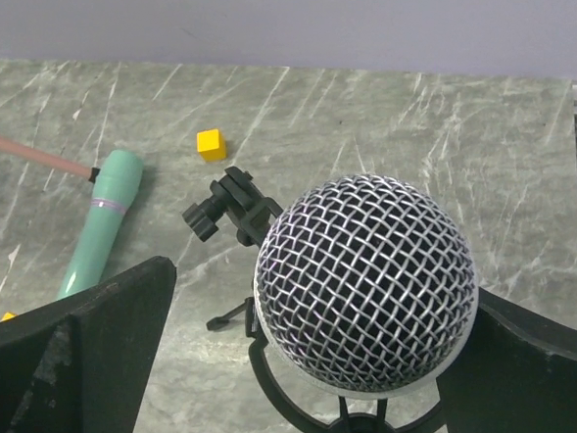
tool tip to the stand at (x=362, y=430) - 7.6 cm
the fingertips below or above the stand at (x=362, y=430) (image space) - above
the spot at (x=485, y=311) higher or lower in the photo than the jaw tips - lower
